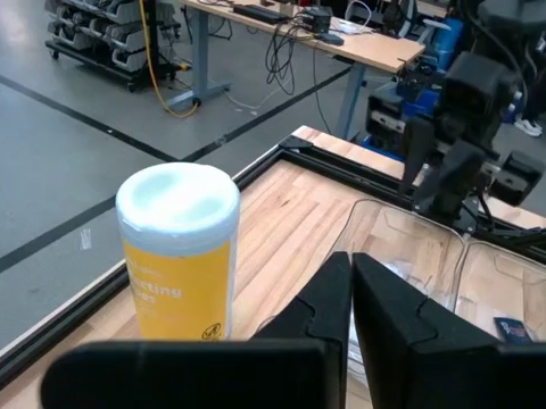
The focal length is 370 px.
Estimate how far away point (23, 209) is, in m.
1.678
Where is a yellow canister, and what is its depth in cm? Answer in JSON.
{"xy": [176, 199], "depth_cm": 32.4}
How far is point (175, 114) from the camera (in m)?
2.670
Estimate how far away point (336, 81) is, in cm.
380.2
